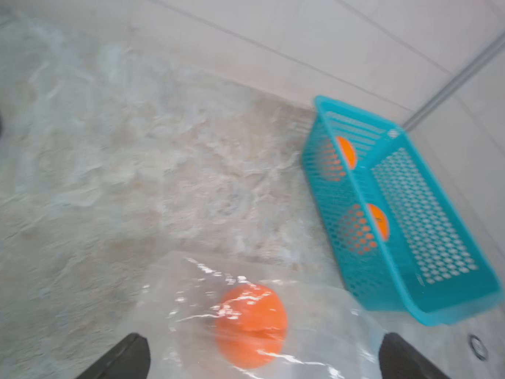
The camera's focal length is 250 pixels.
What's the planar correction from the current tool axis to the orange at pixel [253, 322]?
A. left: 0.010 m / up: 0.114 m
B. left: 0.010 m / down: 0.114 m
B
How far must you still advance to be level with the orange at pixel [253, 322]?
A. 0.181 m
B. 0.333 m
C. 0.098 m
C
